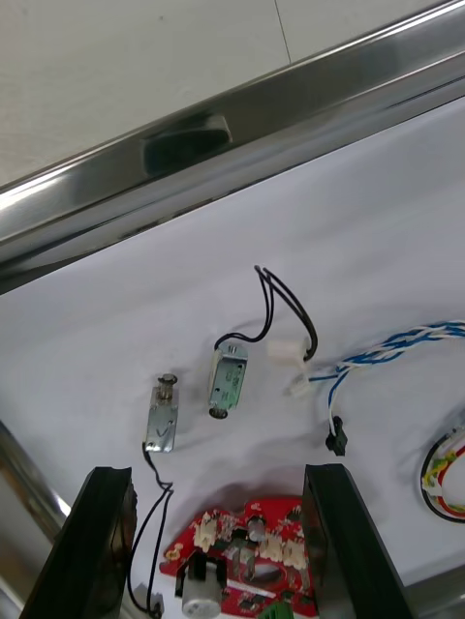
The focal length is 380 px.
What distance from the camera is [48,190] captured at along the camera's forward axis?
8.9cm

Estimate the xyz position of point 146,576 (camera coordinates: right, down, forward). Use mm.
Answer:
(-35, 126, 172)

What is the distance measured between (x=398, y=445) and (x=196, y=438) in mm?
85

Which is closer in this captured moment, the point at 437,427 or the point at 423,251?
the point at 423,251

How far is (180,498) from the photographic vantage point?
0.159 metres

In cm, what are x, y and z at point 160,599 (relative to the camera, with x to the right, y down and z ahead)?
(-3.0, 14.1, 17.7)

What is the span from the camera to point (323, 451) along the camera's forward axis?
0.157m

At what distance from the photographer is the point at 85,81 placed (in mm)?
109

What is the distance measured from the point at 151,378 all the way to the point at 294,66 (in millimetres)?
107

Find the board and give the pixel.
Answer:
(243, 567)

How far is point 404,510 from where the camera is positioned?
0.172m

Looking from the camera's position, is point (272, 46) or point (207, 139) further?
point (272, 46)

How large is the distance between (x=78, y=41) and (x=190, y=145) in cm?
5.3

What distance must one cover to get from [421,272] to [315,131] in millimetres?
68

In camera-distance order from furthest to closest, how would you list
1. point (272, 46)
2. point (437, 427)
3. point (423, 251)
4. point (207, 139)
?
1. point (437, 427)
2. point (423, 251)
3. point (272, 46)
4. point (207, 139)

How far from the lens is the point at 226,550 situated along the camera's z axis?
15.8 cm

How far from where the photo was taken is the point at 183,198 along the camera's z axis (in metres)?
0.111

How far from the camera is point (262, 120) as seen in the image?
0.087 m
